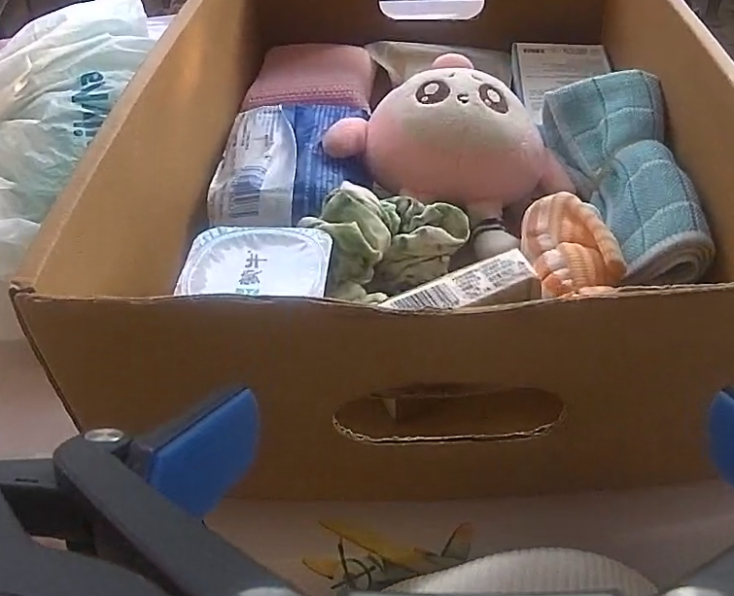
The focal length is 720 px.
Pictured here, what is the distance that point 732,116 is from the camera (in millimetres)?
287

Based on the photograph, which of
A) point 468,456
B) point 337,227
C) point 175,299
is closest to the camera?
point 175,299

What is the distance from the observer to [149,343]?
223 mm

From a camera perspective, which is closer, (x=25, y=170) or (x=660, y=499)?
(x=660, y=499)

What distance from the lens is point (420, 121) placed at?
14.25 inches

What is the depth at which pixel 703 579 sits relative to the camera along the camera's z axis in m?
0.060

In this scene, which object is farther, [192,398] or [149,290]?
[149,290]

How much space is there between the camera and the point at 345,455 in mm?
260

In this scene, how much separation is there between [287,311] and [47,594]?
15.2 centimetres

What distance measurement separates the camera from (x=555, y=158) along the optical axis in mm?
385

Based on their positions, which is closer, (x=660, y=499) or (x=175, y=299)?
(x=175, y=299)

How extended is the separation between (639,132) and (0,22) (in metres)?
1.072

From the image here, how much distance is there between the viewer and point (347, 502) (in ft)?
0.926

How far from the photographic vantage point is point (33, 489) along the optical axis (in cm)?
8.7

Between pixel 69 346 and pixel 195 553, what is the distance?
0.580 ft

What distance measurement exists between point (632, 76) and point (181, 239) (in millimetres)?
261

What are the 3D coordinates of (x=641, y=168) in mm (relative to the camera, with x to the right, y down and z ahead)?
(134, -63, 336)

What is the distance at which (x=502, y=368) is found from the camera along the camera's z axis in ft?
0.728

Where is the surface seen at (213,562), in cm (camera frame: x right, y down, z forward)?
(-1.6, 2.7, 7.0)

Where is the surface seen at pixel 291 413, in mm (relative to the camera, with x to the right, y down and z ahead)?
(-26, 39, 244)

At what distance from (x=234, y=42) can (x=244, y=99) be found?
39 mm

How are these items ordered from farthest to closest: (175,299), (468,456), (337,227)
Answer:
(337,227), (468,456), (175,299)

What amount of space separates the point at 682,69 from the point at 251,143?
23.8cm
